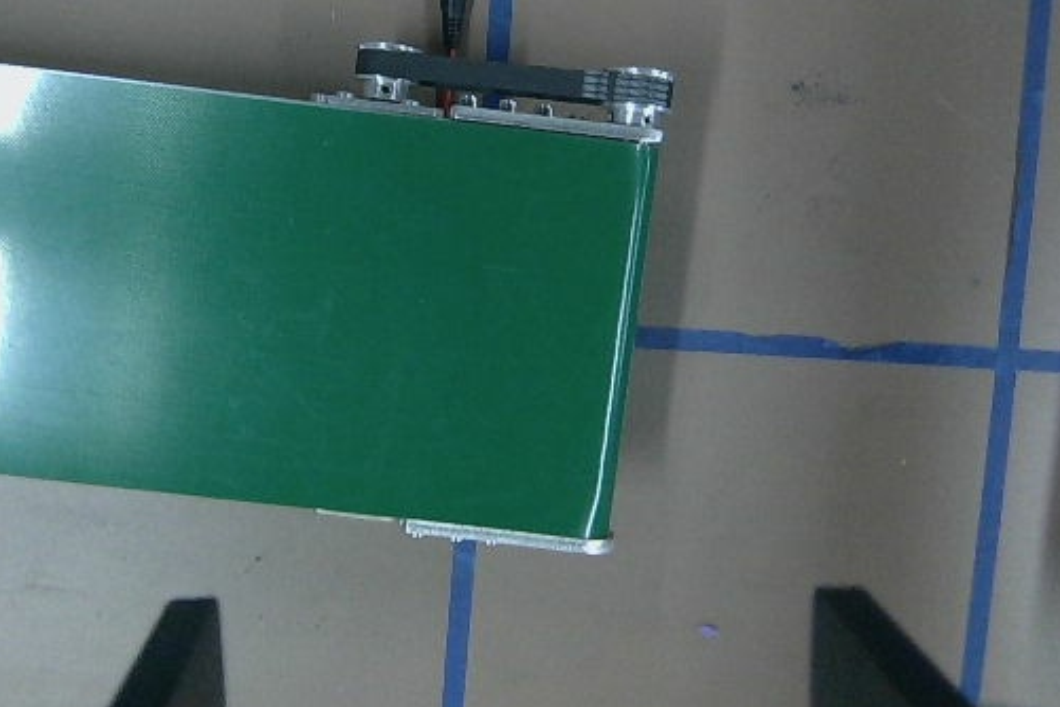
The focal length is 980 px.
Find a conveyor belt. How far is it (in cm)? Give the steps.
Position in the image: (180, 316)
Opposite edges: (172, 491), (210, 92)
Size in pixels = sqrt((210 - 172)^2 + (491 - 92)^2) = 401 px
Physical size: about 15.1 cm
Distance from the camera = focal length * physical size / size in pixels = 980 * 15.1 / 401 = 36.9 cm
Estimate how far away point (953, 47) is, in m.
0.432
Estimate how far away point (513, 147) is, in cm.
36.2
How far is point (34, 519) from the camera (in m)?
0.439
